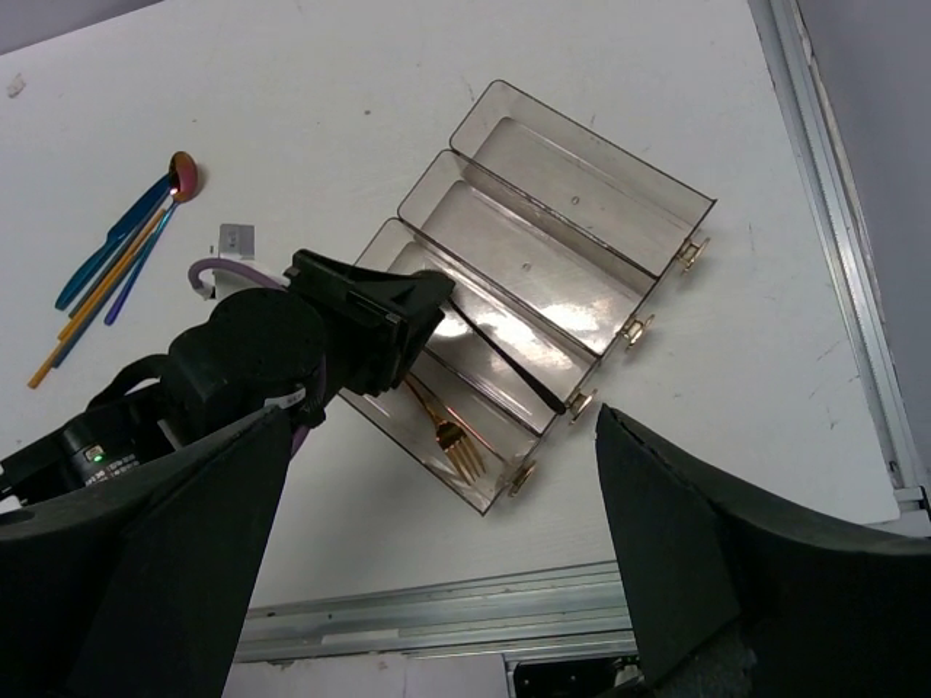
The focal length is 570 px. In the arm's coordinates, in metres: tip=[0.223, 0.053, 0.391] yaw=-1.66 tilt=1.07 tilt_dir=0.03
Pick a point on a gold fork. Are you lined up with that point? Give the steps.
Gold fork: at (454, 439)
Spot straight below the gripper: (547, 445)
Offset right in the picture: about -0.085 m
Offset up in the picture: about 0.005 m
Picture right, in the arm's axes = (cos(yaw), sin(yaw)) = (cos(-1.66), sin(-1.66)) = (-0.089, -0.996)
Picture up, in the arm's axes = (-sin(yaw), cos(yaw)) = (0.996, -0.089)
Move = offset right * picture right + offset up * picture up = -0.085 * (-0.089, -0.996) + 0.005 * (0.996, -0.089) = (0.013, 0.084) m
Goal = tip + move = (0.223, 0.053) + (0.013, 0.084) = (0.236, 0.137) m
Length of the move = sqrt(0.013^2 + 0.084^2) = 0.085 m
Lined up (within 0.02 m)? 0.085 >= 0.02, so no
